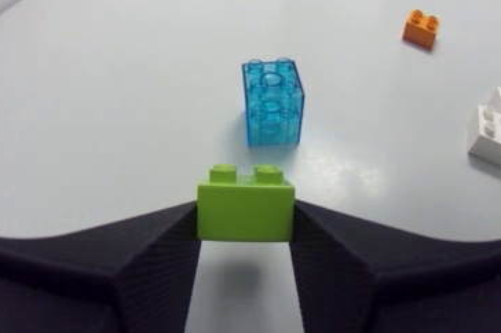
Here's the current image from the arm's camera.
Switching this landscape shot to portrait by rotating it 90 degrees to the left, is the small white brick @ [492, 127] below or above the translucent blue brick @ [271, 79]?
above

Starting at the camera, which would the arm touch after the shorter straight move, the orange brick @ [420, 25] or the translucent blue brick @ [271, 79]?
the translucent blue brick

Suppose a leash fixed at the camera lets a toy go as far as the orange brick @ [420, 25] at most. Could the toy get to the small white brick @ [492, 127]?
yes

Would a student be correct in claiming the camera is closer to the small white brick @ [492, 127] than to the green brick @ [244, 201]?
no

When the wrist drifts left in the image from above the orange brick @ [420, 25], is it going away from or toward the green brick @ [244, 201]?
toward

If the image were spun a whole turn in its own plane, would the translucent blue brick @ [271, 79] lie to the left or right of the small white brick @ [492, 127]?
left

